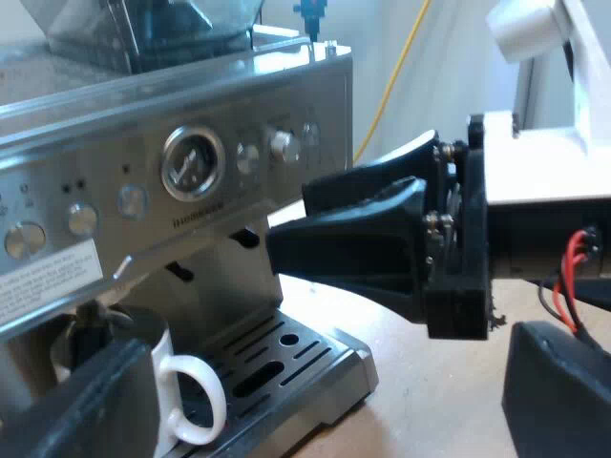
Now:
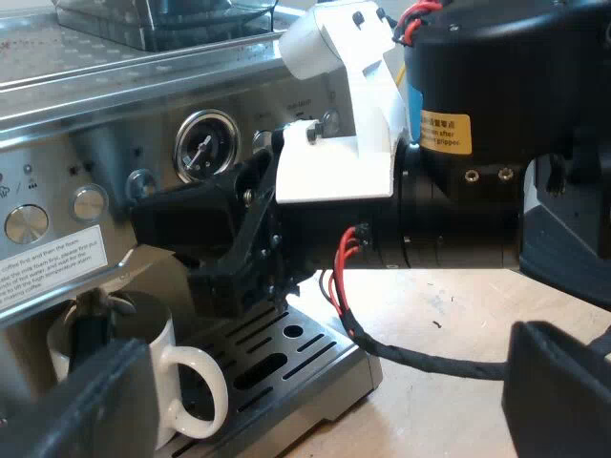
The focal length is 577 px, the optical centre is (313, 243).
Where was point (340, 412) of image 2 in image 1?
[338, 416]
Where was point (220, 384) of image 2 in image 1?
[218, 391]
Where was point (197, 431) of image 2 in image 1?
[197, 438]
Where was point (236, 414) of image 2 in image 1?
[235, 421]
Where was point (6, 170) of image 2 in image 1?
[4, 190]
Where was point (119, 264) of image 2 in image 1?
[114, 276]
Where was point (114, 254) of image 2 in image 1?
[108, 267]
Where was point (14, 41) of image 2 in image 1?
[9, 71]
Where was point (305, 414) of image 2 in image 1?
[303, 418]
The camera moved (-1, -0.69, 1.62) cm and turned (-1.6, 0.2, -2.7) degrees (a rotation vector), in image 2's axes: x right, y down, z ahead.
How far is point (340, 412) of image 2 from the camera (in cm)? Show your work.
Match in image 1: (338, 416)
Lens distortion: small
Corrected for the turn = (338, 416) rotated by (1.6, -0.2, 2.7) degrees = (328, 399)
Shift in y = 399 - 412 = -13 px
Pixels from centre = 399 - 243 = 156 px
Depth = (focal length · move down - pixels from centre · move ahead) / shift = (577 · (-0.69) - 156 · 1.62) / (-13) = (-398.13 - 252.72) / (-13) = -650.85 / (-13) = 50.1 cm
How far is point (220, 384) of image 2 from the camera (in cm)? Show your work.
Match in image 1: (218, 391)
Lens distortion: small
Corrected for the turn = (218, 391) rotated by (1.6, -0.2, 2.7) degrees = (210, 369)
Shift in y = 369 - 384 = -15 px
Pixels from centre = 369 - 243 = 126 px
Depth = (focal length · move down - pixels from centre · move ahead) / shift = (577 · (-0.69) - 126 · 1.62) / (-15) = (-398.13 - 204.12) / (-15) = -602.25 / (-15) = 40.1 cm
